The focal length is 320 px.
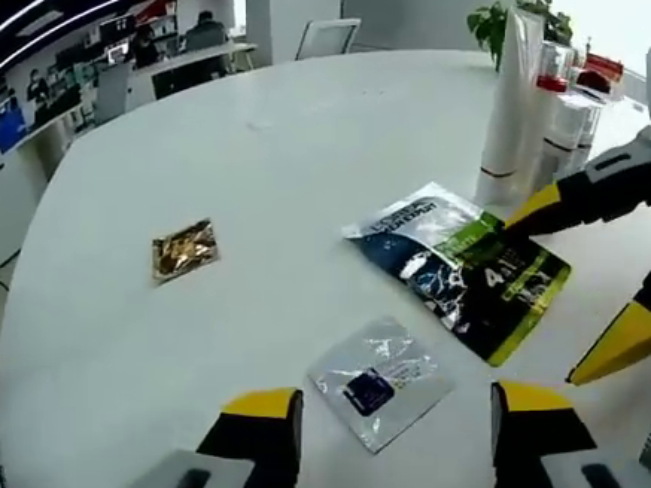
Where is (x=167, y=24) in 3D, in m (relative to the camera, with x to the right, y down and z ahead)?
(-3.335, -4.080, 4.412)

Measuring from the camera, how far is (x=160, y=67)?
197.9 centimetres

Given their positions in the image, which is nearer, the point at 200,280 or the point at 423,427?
the point at 423,427

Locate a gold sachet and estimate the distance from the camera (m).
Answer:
[185,249], 0.269 m

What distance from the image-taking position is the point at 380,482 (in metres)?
0.123

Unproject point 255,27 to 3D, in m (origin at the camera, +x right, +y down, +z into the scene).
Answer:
(-0.769, -1.983, 2.397)

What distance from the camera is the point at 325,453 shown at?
139 millimetres

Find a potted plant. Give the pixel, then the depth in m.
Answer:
(486, 29), 0.754 m

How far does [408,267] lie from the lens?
0.223m

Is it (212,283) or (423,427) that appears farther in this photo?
(212,283)

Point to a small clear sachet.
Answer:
[377, 383]

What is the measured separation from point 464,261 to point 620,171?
0.435 feet

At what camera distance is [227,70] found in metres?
2.638

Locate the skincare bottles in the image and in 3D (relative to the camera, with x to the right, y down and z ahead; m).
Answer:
(544, 110), at (0.194, -0.126, 0.219)

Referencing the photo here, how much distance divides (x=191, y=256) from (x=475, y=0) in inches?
114.34

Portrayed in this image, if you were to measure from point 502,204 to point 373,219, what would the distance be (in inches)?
5.26

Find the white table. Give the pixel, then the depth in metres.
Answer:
[207,140], 0.464 metres

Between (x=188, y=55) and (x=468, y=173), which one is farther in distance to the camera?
(x=188, y=55)

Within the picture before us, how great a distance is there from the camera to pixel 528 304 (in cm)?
18.5

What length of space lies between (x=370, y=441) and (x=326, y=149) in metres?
0.334

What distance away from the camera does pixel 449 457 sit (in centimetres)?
12.6

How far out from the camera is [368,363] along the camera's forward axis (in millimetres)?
175
